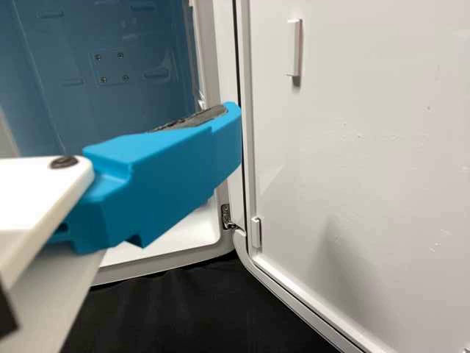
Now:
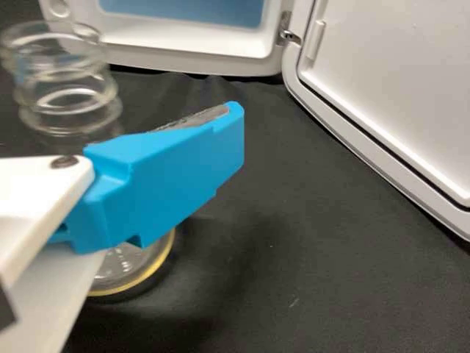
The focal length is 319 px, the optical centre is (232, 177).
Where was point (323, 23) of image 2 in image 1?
[258, 220]
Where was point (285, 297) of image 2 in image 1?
out of view
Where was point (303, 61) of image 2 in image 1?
[252, 248]
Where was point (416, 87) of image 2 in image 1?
[357, 290]
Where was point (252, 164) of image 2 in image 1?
out of view
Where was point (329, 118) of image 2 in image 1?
[291, 302]
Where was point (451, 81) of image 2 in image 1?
[385, 292]
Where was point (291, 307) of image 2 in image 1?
out of view
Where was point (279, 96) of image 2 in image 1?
[239, 276]
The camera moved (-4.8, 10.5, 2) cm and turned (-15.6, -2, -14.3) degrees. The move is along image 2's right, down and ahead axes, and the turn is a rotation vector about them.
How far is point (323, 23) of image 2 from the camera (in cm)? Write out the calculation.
Same point in image 1: (258, 220)
Lens distortion: small
Corrected for the turn = (258, 220) rotated by (15.6, 2, 14.3) degrees = (269, 140)
Disparity in y = 140 − 23 = 117 px
Pixels from centre = 140 − 177 = -37 px
Depth = (focal length × move down − pixels from centre × move ahead) / disparity = (319 × 10.5 − (-37) × 2) / 117 = (3349.5 − (-74)) / 117 = 3423.5 / 117 = 29.3 cm
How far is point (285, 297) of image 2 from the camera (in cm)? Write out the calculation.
Same point in image 1: out of view, so can't triangulate
Depth by eye ≈ 19.8 cm
